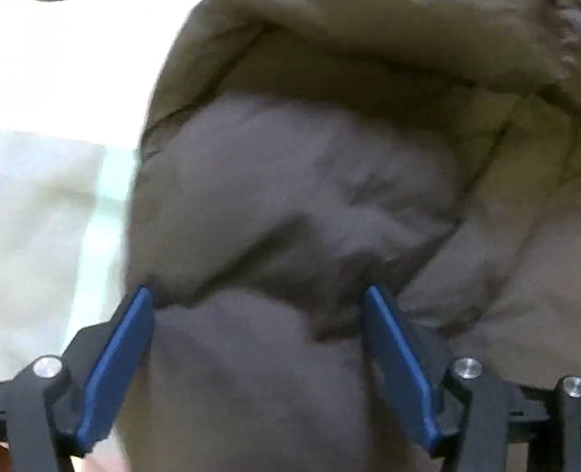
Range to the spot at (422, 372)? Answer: 8.3 centimeters.
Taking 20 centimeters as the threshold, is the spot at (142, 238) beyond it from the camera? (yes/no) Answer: No.
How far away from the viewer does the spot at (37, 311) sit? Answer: 15.5 centimeters.
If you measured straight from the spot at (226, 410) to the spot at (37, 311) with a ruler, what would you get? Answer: 10.4 centimeters.
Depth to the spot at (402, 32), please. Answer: 10.8 centimeters.
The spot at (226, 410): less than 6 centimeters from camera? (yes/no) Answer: No.
